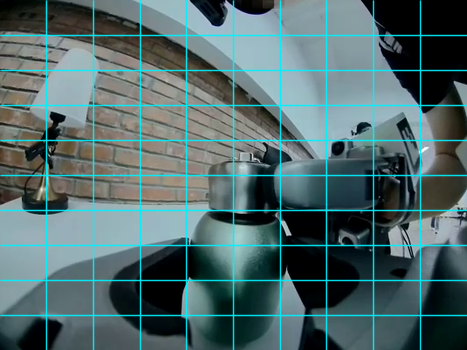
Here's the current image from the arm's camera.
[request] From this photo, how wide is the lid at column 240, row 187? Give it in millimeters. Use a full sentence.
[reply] The true width of the lid at column 240, row 187 is 36 millimeters.
